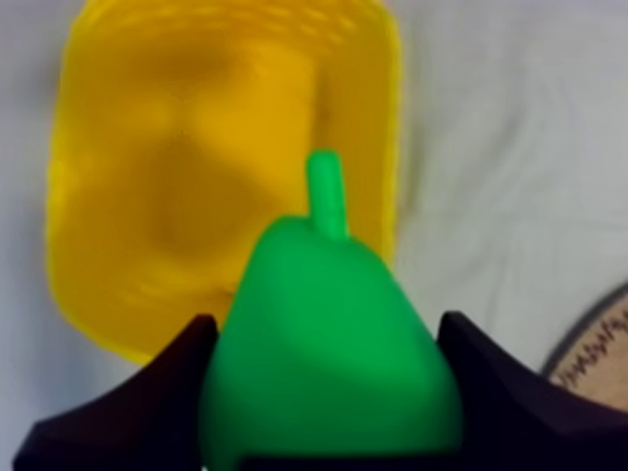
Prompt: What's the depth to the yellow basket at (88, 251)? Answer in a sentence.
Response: The distance from the camera to the yellow basket at (88, 251) is 286 mm.

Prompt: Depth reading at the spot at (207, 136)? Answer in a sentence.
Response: The estimated depth of the spot at (207, 136) from the camera is 345 mm.

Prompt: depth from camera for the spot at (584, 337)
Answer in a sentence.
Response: The spot at (584, 337) lies at roughly 350 mm from the camera.

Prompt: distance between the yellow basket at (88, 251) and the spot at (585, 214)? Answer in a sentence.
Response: The distance separating the yellow basket at (88, 251) and the spot at (585, 214) is roughly 379 mm.

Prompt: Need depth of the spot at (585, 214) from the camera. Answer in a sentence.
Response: The camera depth at the spot at (585, 214) is 361 mm.

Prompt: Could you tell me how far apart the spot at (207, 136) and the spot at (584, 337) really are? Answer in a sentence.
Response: A string stretched from the spot at (207, 136) to the spot at (584, 337) would measure 339 mm.

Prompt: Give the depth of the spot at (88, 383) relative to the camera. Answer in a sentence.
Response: From where the picture was taken, the spot at (88, 383) is about 359 mm away.

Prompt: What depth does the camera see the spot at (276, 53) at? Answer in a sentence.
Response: The camera is separated from the spot at (276, 53) by 336 mm.

